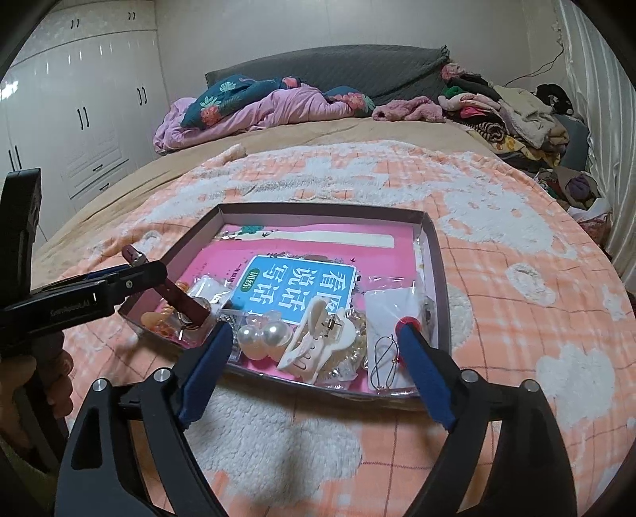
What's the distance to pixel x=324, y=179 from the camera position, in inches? 19.0
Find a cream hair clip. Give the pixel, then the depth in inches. x=318, y=338, 6.4 inches
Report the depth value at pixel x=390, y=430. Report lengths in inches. 5.4
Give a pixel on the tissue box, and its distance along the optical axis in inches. Not found.
